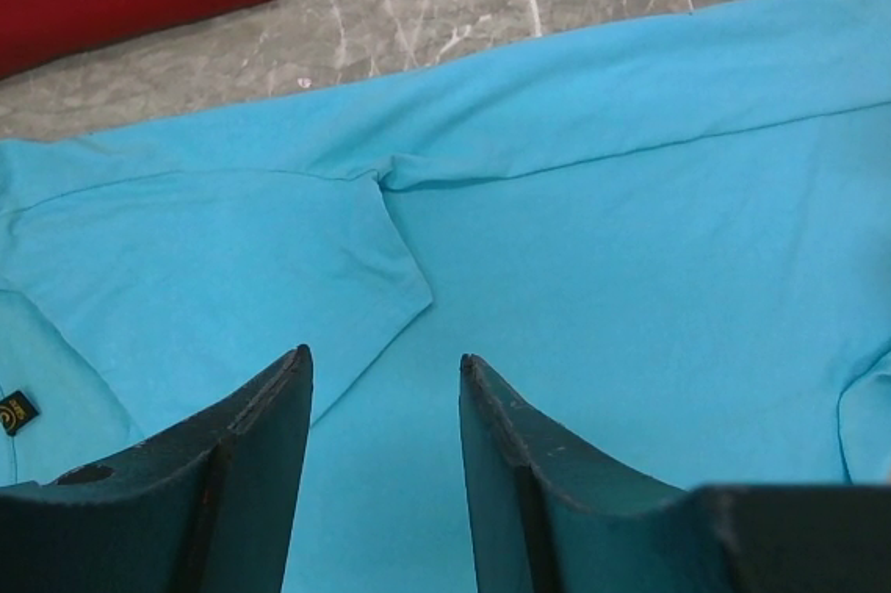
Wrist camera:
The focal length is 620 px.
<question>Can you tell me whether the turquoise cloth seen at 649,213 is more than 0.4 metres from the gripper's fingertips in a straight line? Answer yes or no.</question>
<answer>no</answer>
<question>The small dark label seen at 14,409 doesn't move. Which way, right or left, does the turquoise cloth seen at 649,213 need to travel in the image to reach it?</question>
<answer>left</answer>
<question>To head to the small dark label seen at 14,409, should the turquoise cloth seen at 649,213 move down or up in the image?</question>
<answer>down</answer>
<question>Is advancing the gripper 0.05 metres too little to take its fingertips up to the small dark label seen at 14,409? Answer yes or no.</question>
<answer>yes</answer>
